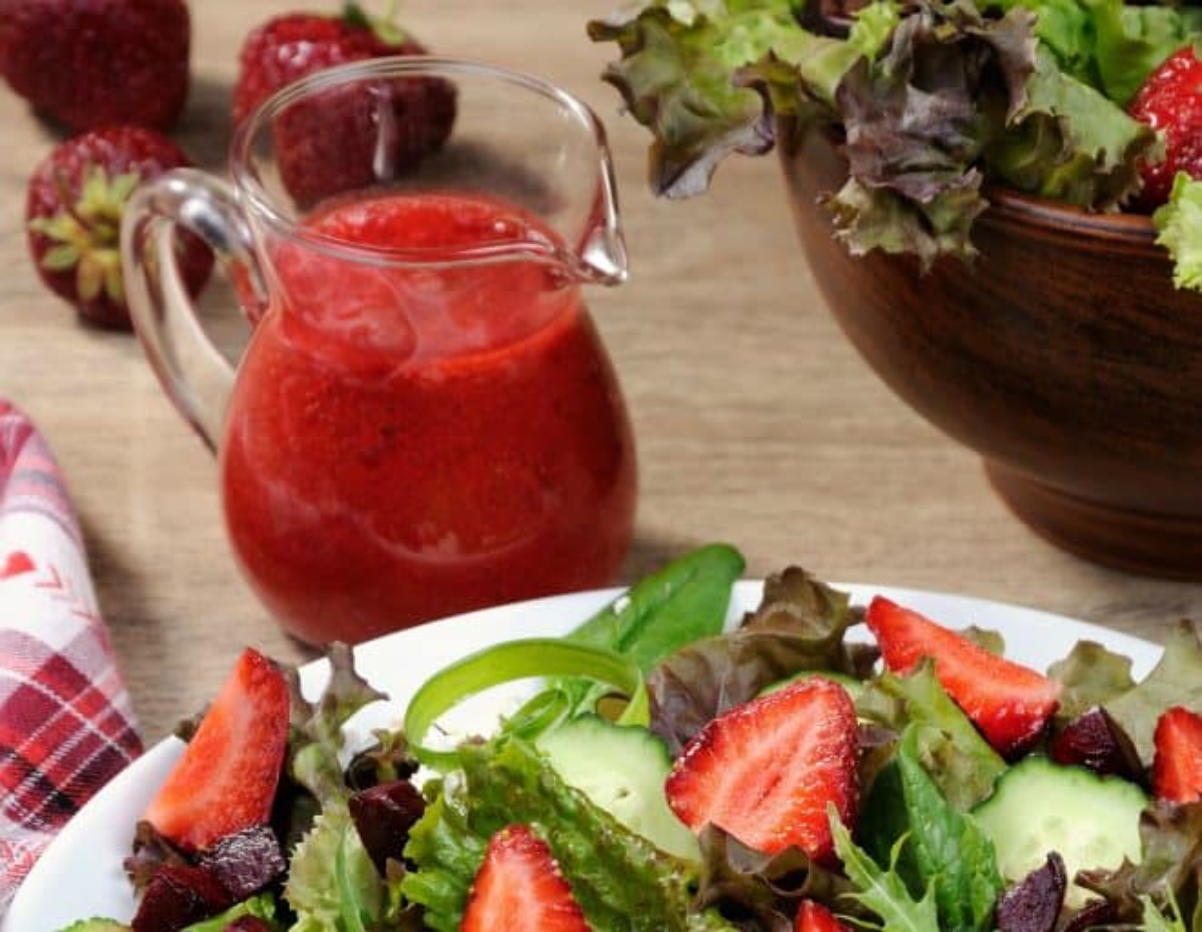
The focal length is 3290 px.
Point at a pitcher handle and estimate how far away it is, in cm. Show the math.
Pixel: (168, 288)
Endpoints: (179, 172), (212, 448)
Apparent span = √((212 − 179)² + (448 − 172)²) = 278 px
Physical span ≈ 5.5 cm
Depth = focal length × physical span ÷ apparent span = 3290 × 5.5 ÷ 278 = 65.1 cm
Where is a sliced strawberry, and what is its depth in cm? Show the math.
Pixel: (228, 759)
Endpoints: (184, 847), (274, 665)
Apparent span = √((274 − 184)² + (847 − 665)²) = 203 px
Physical span ≈ 3.3 cm
Depth = focal length × physical span ÷ apparent span = 3290 × 3.3 ÷ 203 = 53.5 cm
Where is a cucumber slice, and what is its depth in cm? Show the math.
Pixel: (1060, 820)
Endpoints: (973, 814), (1139, 825)
Apparent span = √((1139 − 973)² + (825 − 814)²) = 166 px
Physical span ≈ 2.6 cm
Depth = focal length × physical span ÷ apparent span = 3290 × 2.6 ÷ 166 = 51.5 cm
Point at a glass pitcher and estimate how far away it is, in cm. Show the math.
Pixel: (401, 343)
Endpoints: (374, 64), (434, 616)
Apparent span = √((434 − 374)² + (616 − 64)²) = 555 px
Physical span ≈ 10.2 cm
Depth = focal length × physical span ÷ apparent span = 3290 × 10.2 ÷ 555 = 60.5 cm
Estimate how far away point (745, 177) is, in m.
0.791
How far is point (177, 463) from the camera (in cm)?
68.2
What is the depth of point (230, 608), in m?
0.638
